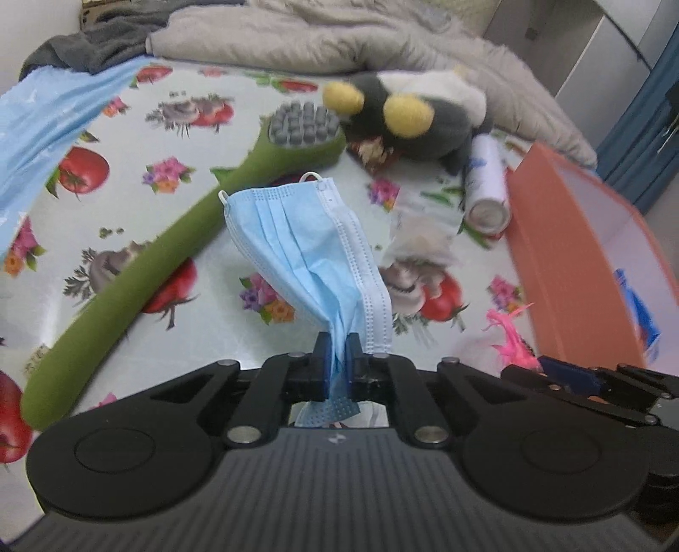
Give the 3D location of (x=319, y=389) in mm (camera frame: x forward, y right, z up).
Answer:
(99, -6, -40)

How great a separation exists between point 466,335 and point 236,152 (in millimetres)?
319

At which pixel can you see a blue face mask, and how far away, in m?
[312,255], 0.191 m

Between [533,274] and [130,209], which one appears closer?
[130,209]

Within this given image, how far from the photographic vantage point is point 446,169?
43.8 cm

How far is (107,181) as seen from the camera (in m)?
0.265

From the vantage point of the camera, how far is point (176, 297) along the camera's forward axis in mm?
226

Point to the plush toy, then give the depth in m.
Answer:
[408, 115], 0.312 m

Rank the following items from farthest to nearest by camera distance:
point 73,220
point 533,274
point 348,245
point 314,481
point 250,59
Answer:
point 250,59 > point 533,274 > point 73,220 > point 348,245 > point 314,481

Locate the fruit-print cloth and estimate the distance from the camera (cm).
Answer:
(212, 85), 40.0 cm

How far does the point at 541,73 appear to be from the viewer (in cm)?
147.3

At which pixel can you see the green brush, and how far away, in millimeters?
[180, 225], 237 millimeters

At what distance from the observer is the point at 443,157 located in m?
0.438

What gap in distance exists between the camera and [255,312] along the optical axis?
0.241 m

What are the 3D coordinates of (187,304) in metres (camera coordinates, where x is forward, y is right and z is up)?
(0.227, -0.117, -0.030)

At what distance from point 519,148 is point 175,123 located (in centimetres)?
69.0

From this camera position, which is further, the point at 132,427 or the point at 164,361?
the point at 164,361

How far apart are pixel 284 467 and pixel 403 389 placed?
43 mm

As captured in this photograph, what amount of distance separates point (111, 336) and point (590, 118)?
2565 mm

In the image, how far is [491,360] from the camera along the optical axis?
10.52 inches

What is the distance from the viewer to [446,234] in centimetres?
34.1
